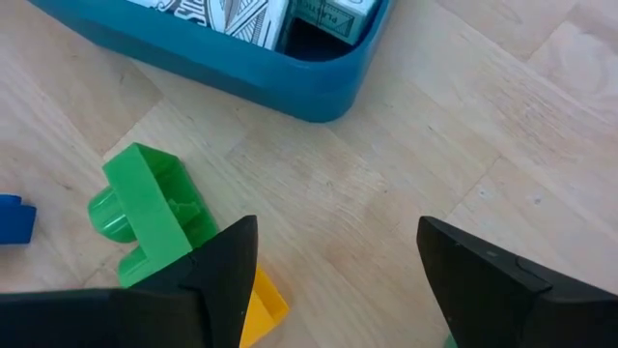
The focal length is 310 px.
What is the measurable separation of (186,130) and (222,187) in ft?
0.13

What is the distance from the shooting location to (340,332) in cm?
14.0

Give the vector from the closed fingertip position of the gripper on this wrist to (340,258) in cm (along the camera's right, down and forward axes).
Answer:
(0.3, 2.0, 3.8)

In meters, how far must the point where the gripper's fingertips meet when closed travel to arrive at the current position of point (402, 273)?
0.05

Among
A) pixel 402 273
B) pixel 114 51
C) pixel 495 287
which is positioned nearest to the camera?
pixel 495 287

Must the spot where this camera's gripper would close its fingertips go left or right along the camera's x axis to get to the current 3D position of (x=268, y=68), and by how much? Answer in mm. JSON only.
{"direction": "left", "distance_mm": 25}

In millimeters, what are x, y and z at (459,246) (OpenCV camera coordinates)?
(39, 18, 82)

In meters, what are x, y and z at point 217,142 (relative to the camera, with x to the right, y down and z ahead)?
(-0.050, -0.018, 0.166)

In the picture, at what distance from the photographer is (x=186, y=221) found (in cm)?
14.2

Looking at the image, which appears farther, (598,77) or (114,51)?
(114,51)

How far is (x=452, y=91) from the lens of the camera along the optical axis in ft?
0.52

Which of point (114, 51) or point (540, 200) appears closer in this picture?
point (540, 200)

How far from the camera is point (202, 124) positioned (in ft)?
0.56

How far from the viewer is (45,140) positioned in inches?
6.95

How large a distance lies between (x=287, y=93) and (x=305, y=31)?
61 mm

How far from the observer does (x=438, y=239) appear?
91mm

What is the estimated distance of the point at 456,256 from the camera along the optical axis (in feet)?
0.27

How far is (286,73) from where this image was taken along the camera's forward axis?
0.11 m

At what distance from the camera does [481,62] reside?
161 millimetres

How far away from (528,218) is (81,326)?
0.17 metres

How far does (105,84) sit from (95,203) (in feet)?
0.27

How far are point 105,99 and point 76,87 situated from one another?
0.071 feet

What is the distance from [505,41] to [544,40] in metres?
0.02

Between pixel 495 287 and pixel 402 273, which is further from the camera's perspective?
pixel 402 273

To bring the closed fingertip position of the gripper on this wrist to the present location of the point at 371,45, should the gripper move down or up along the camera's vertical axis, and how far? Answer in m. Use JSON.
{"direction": "up", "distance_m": 0.061}

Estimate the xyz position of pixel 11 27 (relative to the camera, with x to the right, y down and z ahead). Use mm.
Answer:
(-190, -94, 197)

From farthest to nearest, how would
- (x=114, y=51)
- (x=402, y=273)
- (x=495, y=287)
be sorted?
(x=114, y=51) → (x=402, y=273) → (x=495, y=287)
